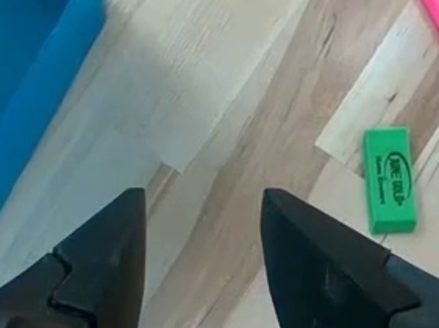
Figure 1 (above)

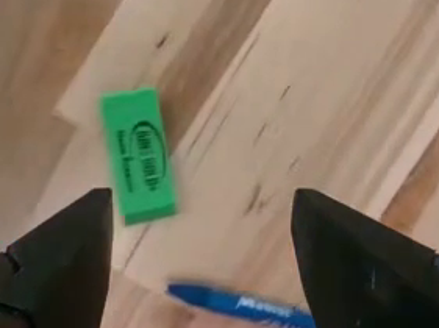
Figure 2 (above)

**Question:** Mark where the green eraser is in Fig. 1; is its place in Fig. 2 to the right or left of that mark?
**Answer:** left

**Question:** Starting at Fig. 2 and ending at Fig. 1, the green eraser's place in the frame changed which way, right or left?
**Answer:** right

